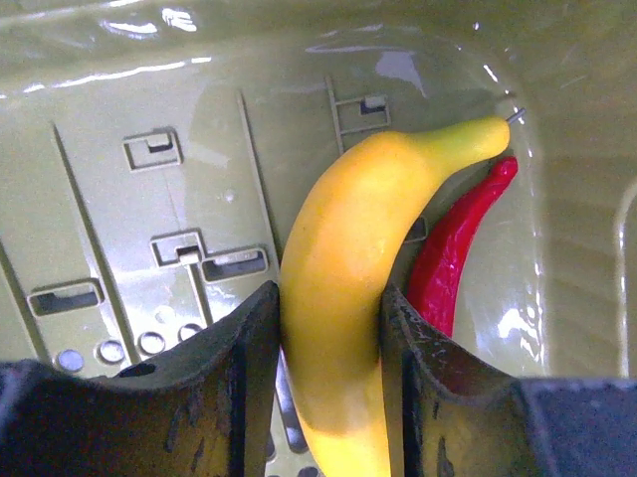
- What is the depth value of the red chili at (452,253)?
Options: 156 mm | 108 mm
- 156 mm
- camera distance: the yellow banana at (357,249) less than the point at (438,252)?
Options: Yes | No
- Yes
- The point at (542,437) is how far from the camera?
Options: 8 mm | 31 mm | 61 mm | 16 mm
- 31 mm
